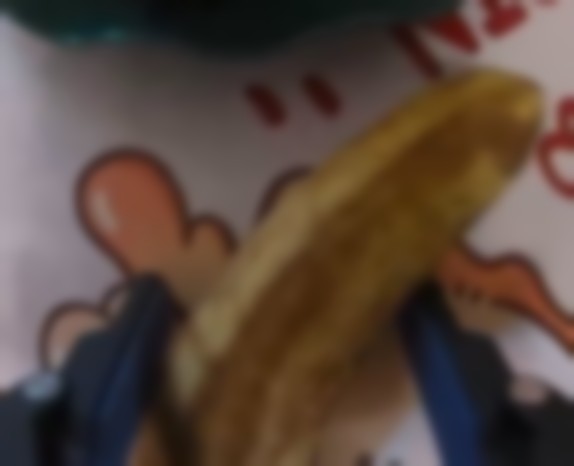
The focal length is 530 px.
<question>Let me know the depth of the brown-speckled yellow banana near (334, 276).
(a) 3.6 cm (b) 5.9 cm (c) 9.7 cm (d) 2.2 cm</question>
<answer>c</answer>
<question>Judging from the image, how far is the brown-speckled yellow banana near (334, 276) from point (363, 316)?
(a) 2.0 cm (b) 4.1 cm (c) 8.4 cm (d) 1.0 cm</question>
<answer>d</answer>
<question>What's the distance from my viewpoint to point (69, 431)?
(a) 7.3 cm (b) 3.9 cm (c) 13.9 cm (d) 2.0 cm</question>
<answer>a</answer>
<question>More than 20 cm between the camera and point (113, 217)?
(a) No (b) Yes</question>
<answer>a</answer>
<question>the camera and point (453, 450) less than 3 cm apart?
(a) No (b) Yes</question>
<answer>a</answer>
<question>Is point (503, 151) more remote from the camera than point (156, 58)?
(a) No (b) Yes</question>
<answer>a</answer>
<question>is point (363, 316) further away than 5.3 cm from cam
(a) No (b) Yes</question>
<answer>b</answer>
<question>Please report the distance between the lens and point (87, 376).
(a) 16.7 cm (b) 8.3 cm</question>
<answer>b</answer>
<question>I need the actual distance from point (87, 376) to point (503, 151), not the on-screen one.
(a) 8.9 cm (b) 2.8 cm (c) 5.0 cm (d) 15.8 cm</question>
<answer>a</answer>
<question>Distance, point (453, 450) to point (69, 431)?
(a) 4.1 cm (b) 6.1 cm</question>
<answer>b</answer>
